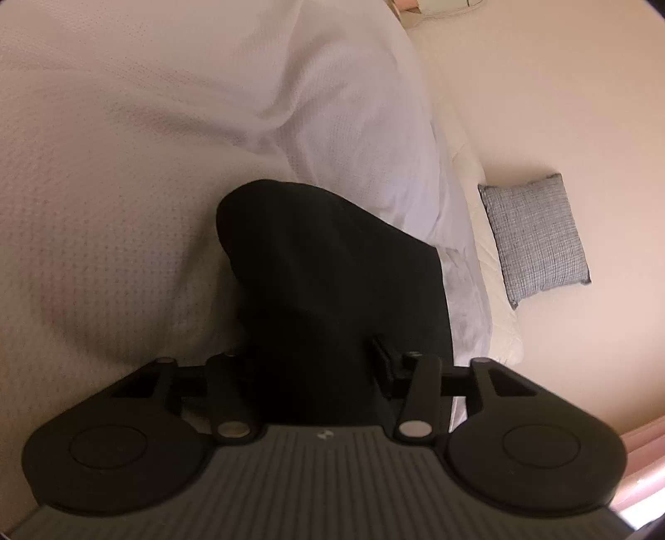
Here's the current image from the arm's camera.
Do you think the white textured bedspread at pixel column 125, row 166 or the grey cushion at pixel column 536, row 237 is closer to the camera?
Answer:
The white textured bedspread
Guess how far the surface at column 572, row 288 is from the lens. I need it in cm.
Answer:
88.0 cm
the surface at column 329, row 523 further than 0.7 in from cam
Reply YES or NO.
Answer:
YES
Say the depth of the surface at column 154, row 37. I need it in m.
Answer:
0.099 m
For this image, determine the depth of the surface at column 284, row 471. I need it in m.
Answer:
0.050 m
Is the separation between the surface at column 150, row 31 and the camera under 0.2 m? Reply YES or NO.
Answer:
YES
